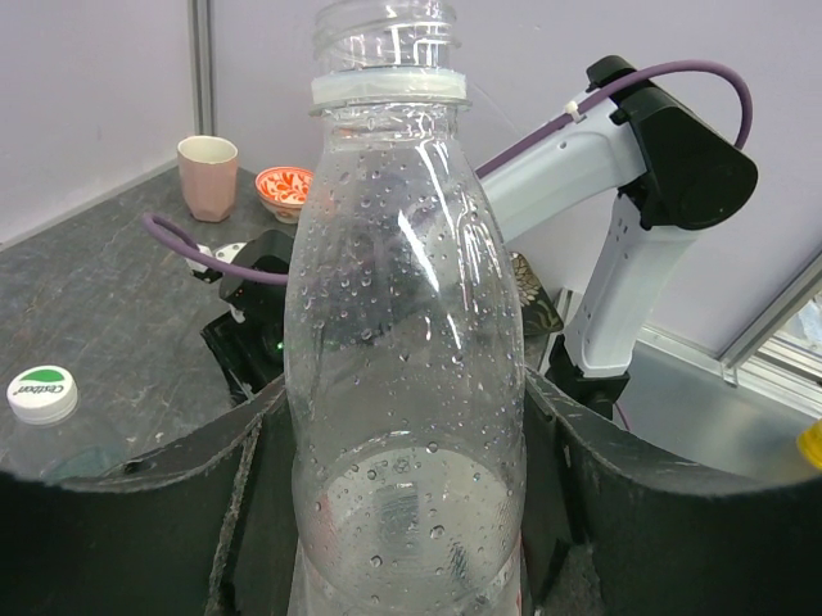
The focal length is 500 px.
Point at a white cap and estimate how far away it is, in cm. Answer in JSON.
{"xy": [41, 394], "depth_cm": 28.4}
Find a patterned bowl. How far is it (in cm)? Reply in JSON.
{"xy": [284, 186], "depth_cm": 85.4}
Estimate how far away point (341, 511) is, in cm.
9.5
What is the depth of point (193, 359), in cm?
59.7
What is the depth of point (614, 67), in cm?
35.8
